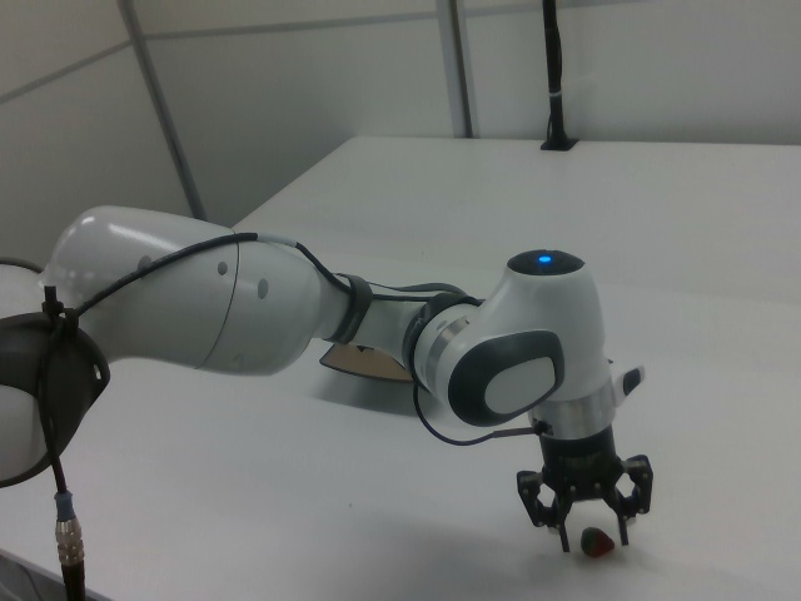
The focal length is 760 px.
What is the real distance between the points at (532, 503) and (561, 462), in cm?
7.9
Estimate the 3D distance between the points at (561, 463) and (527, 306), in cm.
19.2
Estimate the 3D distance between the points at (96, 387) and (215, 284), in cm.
10.2
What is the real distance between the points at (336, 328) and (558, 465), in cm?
26.7
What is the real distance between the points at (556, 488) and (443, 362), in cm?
23.5
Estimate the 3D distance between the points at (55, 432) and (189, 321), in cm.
11.0
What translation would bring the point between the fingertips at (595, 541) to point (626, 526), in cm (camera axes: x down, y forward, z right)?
-2.3, -2.2, 2.8
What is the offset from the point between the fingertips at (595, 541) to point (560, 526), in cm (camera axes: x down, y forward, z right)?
-2.3, -2.3, -4.4
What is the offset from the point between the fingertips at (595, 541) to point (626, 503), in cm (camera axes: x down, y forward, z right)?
-5.0, -3.0, 2.6
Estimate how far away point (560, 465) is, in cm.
76.4
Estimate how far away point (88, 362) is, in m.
0.488
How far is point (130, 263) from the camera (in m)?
0.505
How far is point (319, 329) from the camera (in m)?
0.690
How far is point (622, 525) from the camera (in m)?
0.820
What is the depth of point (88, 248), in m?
0.502
